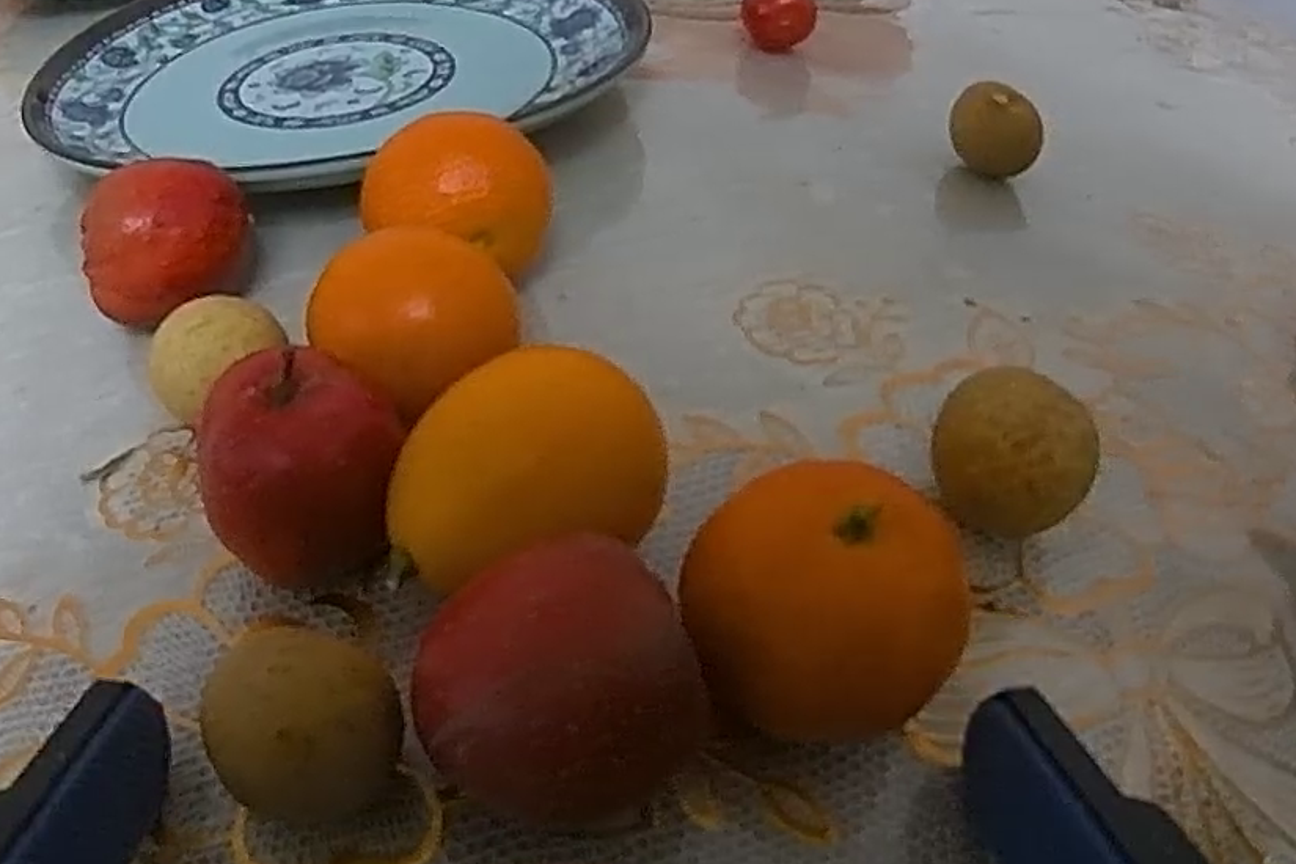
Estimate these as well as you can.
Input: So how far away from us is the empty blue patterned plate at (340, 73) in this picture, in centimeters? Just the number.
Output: 25.8
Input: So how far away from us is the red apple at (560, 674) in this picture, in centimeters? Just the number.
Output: 9.2
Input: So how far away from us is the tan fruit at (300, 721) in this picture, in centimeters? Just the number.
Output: 9.7
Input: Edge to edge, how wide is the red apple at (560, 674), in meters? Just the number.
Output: 0.030
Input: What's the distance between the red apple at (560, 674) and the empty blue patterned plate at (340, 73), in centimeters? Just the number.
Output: 21.7
